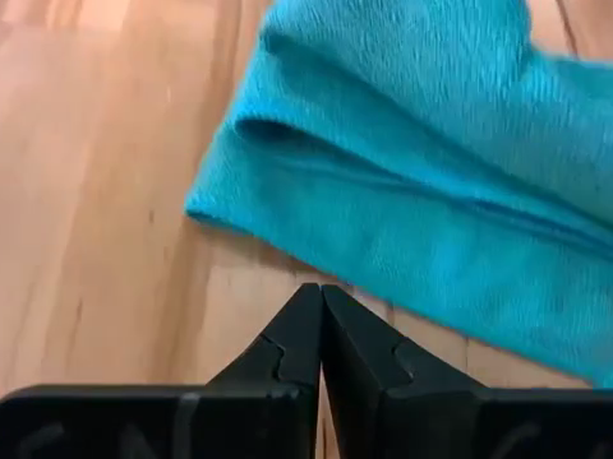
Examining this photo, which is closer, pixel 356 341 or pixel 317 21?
pixel 356 341

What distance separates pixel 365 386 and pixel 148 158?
0.344ft

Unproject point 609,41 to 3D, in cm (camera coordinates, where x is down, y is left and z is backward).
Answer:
(-7.8, -12.5, -17.6)

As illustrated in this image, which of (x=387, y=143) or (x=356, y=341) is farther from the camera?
(x=387, y=143)

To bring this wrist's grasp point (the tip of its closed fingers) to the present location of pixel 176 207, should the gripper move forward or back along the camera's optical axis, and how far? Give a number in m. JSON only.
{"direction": "forward", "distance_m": 0.020}

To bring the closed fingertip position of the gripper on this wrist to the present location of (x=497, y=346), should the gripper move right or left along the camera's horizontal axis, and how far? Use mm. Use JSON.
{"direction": "right", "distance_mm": 51}

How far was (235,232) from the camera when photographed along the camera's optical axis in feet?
0.422

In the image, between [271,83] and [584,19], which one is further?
[584,19]

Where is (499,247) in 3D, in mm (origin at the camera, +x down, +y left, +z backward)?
(6, -61, -134)

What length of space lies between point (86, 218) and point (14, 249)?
2.2cm

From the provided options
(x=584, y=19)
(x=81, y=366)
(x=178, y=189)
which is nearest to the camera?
(x=81, y=366)

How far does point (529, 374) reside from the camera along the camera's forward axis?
0.124m

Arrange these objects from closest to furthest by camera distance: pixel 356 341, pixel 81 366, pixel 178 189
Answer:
pixel 356 341 → pixel 81 366 → pixel 178 189

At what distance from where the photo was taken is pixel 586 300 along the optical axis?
5.13 inches

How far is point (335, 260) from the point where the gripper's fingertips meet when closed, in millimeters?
20

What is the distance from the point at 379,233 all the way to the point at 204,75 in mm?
85

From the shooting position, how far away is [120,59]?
14.8cm

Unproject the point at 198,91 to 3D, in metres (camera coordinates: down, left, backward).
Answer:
(-0.050, 0.039, -0.147)

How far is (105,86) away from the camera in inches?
5.65

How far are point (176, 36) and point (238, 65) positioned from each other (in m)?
0.027

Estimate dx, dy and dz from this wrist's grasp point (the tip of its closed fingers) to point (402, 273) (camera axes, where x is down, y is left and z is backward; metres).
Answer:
(-0.007, -0.024, -0.017)

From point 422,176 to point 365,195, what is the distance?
0.72 inches

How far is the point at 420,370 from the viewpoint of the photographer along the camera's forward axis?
0.207 ft

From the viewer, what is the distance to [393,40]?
116 millimetres

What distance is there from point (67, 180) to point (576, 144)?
15.4cm

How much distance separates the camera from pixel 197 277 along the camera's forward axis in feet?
0.403

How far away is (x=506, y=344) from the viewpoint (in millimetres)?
124
